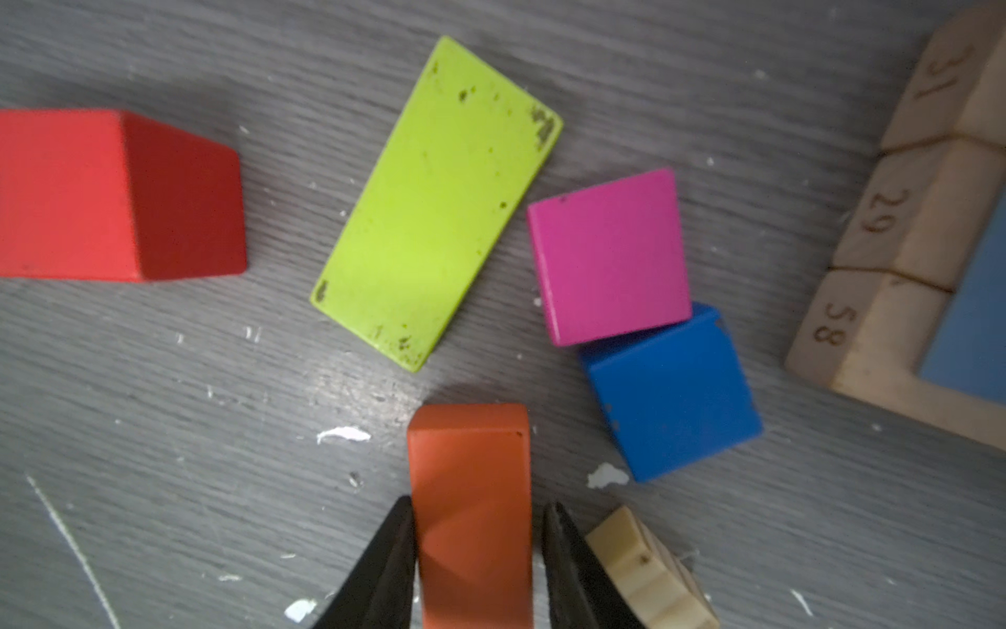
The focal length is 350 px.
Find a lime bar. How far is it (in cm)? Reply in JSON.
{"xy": [435, 201], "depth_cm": 7.6}
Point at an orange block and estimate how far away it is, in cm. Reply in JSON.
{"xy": [468, 457], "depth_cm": 8.0}
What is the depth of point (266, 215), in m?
0.094
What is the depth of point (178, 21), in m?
0.088
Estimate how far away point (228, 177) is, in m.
0.089
